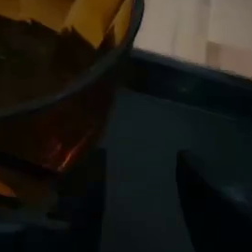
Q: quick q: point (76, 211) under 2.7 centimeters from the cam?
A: No
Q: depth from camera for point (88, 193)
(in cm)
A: Approximately 7.1 centimeters.
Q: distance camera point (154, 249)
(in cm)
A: I'd say 13.9 centimeters.
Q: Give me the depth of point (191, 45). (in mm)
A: The camera is 224 millimeters from point (191, 45).
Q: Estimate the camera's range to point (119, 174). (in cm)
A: It's 15.6 centimeters away.
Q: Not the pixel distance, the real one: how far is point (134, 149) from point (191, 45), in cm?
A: roughly 10.4 centimeters
